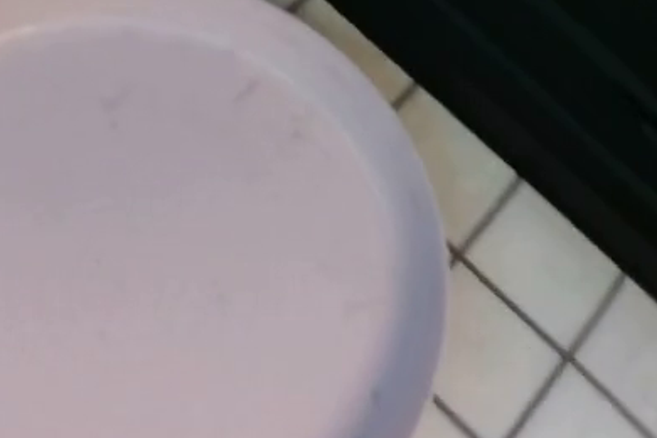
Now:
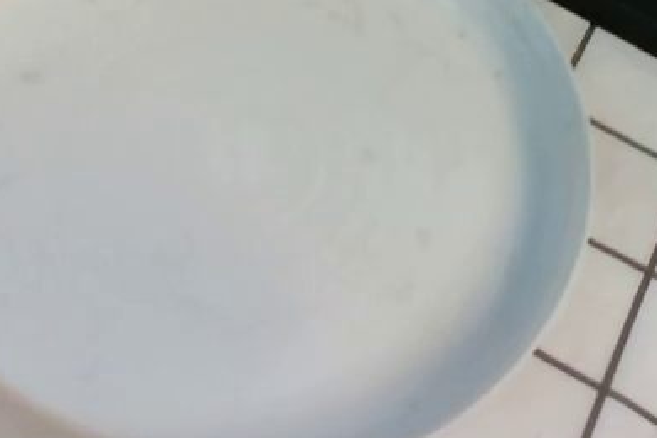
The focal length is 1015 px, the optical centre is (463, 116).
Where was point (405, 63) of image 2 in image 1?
[312, 205]
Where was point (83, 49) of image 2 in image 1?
[0, 143]
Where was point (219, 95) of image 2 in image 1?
[121, 211]
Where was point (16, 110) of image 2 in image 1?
out of view
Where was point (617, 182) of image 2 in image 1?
[491, 358]
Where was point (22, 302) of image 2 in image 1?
out of view
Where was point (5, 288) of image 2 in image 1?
out of view
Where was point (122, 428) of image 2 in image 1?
out of view
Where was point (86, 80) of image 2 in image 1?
out of view
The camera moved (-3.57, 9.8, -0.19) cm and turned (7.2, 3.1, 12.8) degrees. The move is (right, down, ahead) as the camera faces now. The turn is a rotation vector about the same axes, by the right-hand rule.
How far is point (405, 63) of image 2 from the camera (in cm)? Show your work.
Match in image 1: (312, 205)
Lens distortion: small
Corrected for the turn = (312, 205) rotated by (-7.2, -3.1, -12.8) degrees = (291, 375)
Disparity in y = 375 - 63 = 312 px
Pixels from centre = 375 - 116 = 259 px
Depth = (focal length * move down - pixels from centre * move ahead) / disparity = (1015 * 9.8 - 259 * (-0.19)) / 312 = (9947 - (-49.21)) / 312 = 9996.21 / 312 = 32.0 cm
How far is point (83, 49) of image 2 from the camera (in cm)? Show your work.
Match in image 1: (0, 143)
Lens distortion: small
Corrected for the turn = (0, 143) rotated by (-7.2, -3.1, -12.8) degrees = (-44, 387)
Disparity in y = 387 - 49 = 338 px
Pixels from centre = 387 - 116 = 271 px
Depth = (focal length * move down - pixels from centre * move ahead) / disparity = (1015 * 9.8 - 271 * (-0.19)) / 338 = (9947 - (-51.49)) / 338 = 9998.49 / 338 = 29.6 cm
